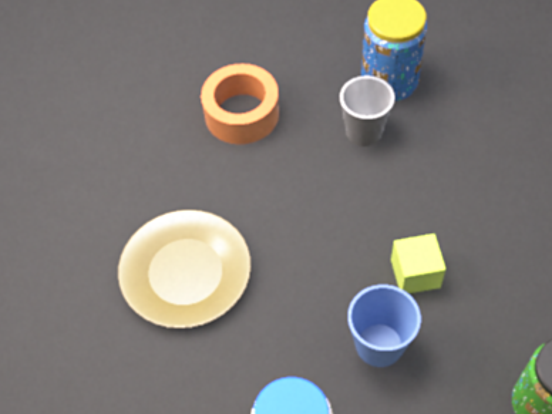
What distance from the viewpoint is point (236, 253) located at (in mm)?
1126

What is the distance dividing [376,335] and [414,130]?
0.33 metres

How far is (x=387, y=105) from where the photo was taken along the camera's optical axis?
3.914 ft

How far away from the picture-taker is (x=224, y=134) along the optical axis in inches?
48.28

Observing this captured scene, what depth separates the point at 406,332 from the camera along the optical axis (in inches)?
40.76

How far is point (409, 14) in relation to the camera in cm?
117.1

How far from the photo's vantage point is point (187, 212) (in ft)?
3.80

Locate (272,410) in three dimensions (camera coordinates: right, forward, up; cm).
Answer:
(-0.4, 89.0, -21.7)

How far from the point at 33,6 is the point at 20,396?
67.9cm

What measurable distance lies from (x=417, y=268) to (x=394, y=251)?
44mm

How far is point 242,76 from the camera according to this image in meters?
1.25

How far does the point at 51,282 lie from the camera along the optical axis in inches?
44.44

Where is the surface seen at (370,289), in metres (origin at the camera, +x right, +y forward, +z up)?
(0.113, 1.010, -0.099)
